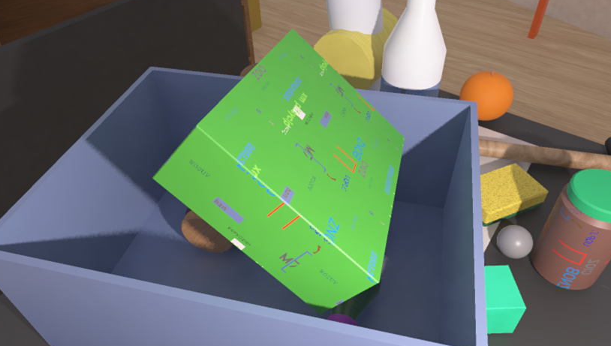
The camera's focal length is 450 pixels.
Is distance camera to the hammer at x=561, y=156 smaller than 0.3 m?
A. No
B. Yes
A
What's the extra depth of the ball at x=514, y=242 beyond the jar at x=583, y=229?
A. 0.04 m
B. 0.07 m
B
what is distance of the point at x=164, y=124 to the camera
A. 1.19 m
B. 0.62 m
B
Please tell me the depth of the point at x=257, y=132 as seen from the camera.
A. 0.32 m
B. 0.69 m
C. 0.22 m
D. 0.47 m
A
How far does the camera sit from the sponge at x=509, y=194?
A. 0.40 m
B. 0.59 m
C. 0.87 m
B
farther from camera: the point at x=303, y=199 or the point at x=178, y=101?
A. the point at x=178, y=101
B. the point at x=303, y=199
A
